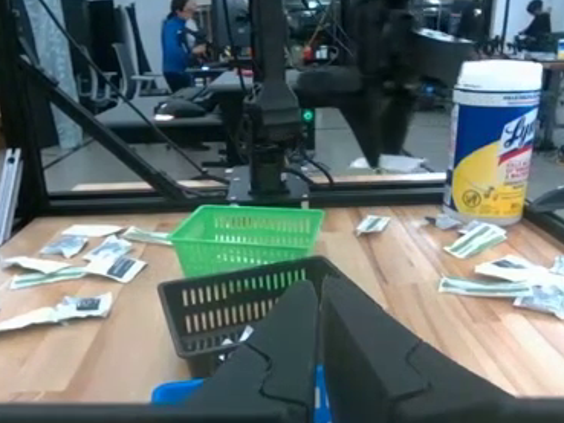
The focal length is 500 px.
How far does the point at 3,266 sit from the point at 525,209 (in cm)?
69.1

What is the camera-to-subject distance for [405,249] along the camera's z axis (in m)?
0.613

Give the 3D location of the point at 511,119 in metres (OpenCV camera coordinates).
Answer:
(0.292, -0.117, 0.634)

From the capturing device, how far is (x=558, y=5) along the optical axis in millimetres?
3572

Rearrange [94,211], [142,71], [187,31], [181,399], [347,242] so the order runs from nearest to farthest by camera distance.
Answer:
[181,399]
[347,242]
[94,211]
[187,31]
[142,71]

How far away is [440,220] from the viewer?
69.7 centimetres

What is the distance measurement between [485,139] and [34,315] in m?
0.569

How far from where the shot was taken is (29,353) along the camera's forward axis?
420mm

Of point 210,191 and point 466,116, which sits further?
point 210,191

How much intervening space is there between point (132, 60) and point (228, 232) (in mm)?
3448

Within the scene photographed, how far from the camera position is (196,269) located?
0.525m

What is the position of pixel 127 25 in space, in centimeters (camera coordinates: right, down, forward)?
(-116.5, -140.5, 370.9)

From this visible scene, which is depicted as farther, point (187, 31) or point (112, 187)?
point (187, 31)

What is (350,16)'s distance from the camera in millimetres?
467

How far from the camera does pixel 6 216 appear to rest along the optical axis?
2.210 ft

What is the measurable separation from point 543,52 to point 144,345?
3.629m

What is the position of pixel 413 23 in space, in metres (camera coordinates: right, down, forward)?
(0.118, -0.170, 0.448)

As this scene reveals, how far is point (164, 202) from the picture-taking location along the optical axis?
76.6cm

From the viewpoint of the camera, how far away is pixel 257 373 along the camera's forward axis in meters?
0.064

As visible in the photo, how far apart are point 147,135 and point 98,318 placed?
2.045ft

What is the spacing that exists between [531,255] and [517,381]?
0.254 m

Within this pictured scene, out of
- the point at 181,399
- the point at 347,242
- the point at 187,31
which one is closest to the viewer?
the point at 181,399

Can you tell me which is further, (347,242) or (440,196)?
(440,196)
